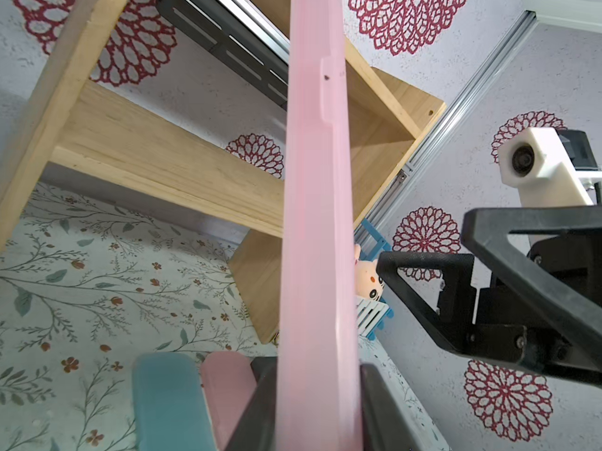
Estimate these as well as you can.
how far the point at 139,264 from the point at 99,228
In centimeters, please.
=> 8.2 cm
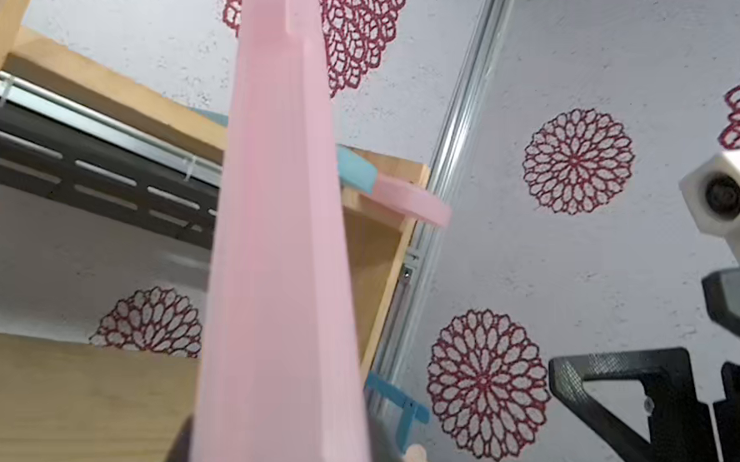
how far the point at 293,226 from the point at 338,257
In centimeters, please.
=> 0.7 cm
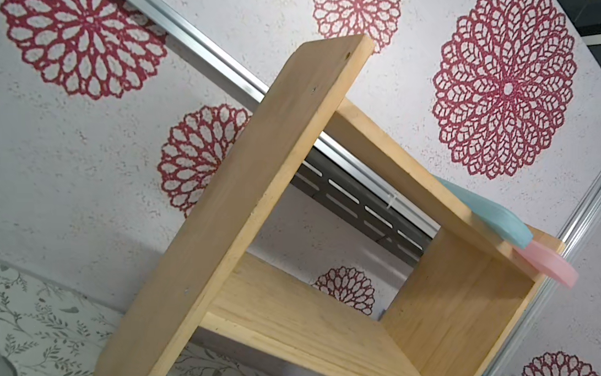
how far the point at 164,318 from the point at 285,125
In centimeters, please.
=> 21.2 cm
